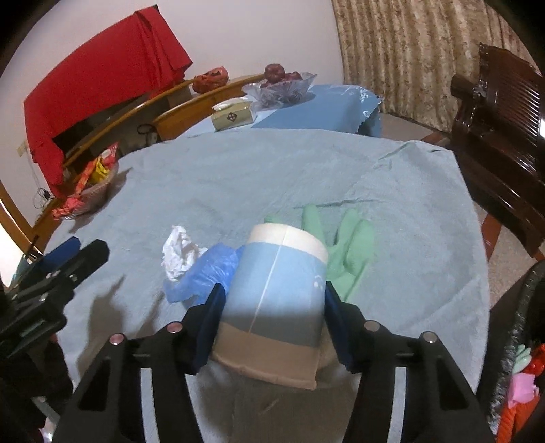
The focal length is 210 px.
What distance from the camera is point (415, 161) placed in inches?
9.89

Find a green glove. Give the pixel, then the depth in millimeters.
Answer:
(350, 245), 176 millimeters

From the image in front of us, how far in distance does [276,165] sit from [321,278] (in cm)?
26.2

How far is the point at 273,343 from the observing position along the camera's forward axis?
82mm

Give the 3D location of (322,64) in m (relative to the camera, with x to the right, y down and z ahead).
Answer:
(0.534, -1.796, 1.655)

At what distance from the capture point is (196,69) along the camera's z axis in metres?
1.179

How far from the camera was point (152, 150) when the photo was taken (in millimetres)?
650

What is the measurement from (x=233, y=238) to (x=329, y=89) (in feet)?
2.557

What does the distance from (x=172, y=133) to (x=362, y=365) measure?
1.368 metres

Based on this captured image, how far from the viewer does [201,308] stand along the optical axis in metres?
0.089

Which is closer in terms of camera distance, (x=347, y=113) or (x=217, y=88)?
(x=347, y=113)

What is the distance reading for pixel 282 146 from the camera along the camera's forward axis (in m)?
0.373

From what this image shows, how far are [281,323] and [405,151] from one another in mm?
328

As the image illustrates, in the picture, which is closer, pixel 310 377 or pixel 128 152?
pixel 310 377

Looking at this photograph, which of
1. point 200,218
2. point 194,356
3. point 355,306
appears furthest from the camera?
point 200,218

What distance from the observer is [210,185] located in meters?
0.341

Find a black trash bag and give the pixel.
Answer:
(515,329)

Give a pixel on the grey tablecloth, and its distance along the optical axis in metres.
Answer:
(238, 177), 0.335 metres

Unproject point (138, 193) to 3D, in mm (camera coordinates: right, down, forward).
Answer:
(-325, -95, 425)

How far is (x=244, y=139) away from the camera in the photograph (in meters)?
0.437
